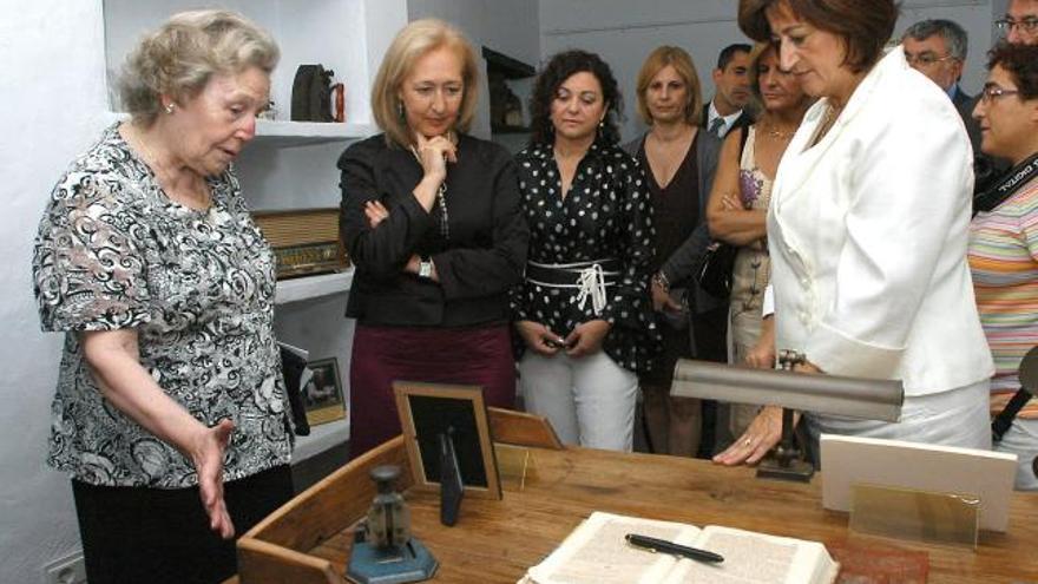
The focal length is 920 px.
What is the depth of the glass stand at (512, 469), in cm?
151.4
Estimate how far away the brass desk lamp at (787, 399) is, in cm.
132.8
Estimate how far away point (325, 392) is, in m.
3.266
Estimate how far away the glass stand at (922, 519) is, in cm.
126.2
